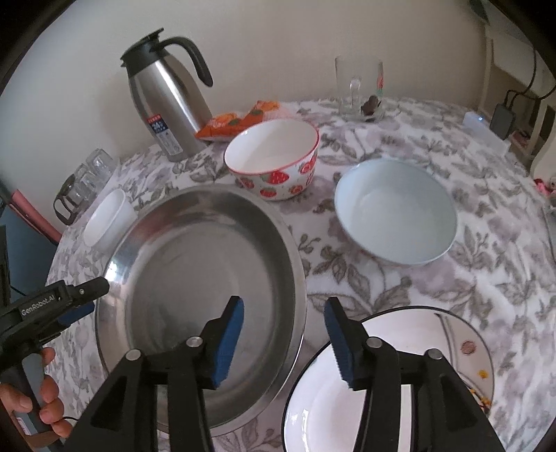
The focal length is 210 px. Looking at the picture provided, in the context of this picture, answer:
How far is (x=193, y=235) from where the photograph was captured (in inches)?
8.45

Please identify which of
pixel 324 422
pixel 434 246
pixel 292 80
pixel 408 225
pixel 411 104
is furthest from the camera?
pixel 292 80

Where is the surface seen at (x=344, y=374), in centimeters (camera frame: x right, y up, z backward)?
(2.5, -5.2, -7.3)

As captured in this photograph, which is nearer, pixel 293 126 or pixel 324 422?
pixel 324 422

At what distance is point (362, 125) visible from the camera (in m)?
0.298

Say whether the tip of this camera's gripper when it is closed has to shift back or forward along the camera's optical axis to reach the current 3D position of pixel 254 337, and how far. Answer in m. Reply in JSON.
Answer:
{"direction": "forward", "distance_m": 0.030}

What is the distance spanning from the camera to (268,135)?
0.260m

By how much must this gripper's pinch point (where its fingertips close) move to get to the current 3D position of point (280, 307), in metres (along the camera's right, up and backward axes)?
(-0.002, -0.011, -0.027)

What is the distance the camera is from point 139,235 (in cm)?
20.9

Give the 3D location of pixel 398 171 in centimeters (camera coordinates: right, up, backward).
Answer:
(11.7, 7.4, -18.2)

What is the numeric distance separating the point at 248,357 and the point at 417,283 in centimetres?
16.2

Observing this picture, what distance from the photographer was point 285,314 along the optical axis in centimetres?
14.6

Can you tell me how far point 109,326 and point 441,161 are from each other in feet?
1.564

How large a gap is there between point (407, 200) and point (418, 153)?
12.8cm

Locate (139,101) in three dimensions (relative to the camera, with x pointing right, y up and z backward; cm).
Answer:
(-25.6, 25.8, -25.3)

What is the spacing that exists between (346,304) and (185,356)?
5.73 inches

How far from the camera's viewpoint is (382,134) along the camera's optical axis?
279 millimetres

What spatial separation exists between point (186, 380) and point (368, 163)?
0.703 feet

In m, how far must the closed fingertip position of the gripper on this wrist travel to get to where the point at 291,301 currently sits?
0.011

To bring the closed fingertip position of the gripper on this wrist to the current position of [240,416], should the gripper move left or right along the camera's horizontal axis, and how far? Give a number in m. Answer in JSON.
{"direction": "left", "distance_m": 0.027}

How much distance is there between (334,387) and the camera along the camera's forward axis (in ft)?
0.460

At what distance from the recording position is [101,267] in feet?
0.922

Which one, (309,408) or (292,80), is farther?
(292,80)

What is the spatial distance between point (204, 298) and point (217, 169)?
219 millimetres

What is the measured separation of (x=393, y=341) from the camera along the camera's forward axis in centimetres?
14.3

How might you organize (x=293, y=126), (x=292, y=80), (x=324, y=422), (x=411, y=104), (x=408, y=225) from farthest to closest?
(x=292, y=80) > (x=411, y=104) > (x=293, y=126) > (x=408, y=225) > (x=324, y=422)

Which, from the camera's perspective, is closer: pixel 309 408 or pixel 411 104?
pixel 309 408
